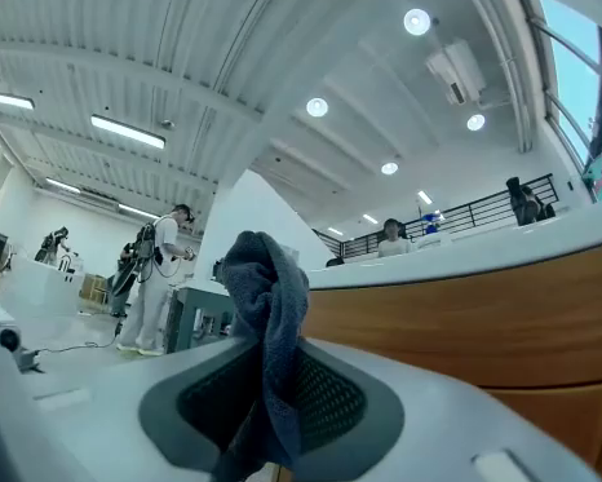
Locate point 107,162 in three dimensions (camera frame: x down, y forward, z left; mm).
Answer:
(-1699, 2765, 3977)

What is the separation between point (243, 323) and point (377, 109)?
6718 millimetres

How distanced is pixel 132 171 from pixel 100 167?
93.1 cm

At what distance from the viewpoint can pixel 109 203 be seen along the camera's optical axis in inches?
153.20

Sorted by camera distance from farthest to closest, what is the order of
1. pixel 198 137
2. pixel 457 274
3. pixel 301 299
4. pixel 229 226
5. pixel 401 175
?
pixel 401 175
pixel 229 226
pixel 198 137
pixel 457 274
pixel 301 299

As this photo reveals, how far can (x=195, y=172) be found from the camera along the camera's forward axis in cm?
327.8

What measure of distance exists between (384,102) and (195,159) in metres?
5.278

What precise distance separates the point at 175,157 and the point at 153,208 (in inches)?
92.83

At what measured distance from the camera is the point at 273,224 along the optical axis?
15.139 ft

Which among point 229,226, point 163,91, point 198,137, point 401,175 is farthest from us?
point 401,175

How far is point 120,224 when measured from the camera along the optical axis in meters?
4.268

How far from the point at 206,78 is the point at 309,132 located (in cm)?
499.9

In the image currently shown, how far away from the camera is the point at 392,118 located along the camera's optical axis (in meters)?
5.231

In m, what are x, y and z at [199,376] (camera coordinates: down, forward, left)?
(0.056, 0.064, 0.040)

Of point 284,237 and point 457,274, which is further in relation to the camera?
point 284,237

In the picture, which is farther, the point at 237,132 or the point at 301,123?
the point at 301,123

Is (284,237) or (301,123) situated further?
(301,123)

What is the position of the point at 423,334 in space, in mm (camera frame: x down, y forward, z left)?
(70, 130, -94)

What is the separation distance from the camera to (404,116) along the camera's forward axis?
5.100 meters

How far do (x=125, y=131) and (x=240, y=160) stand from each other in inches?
67.14

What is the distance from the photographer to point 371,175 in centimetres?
787.4

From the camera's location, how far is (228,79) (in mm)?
1690

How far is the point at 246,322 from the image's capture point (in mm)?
101
